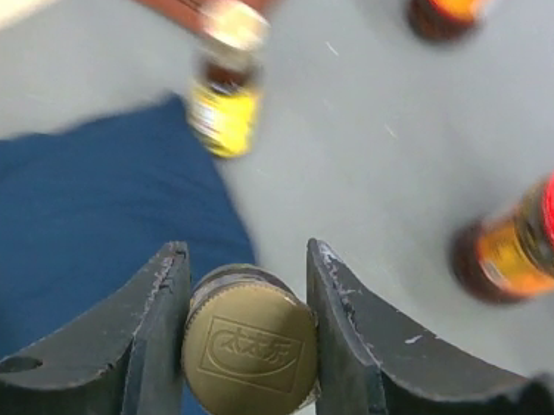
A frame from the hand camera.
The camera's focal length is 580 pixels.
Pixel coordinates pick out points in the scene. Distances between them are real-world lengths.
Point (148, 36) and point (326, 340) sit about 40.9 centimeters from each other.
The distance between the lens and point (326, 340) is 10.5 centimeters.
Point (447, 103) has a depth from the camera of 48.0 centimeters.
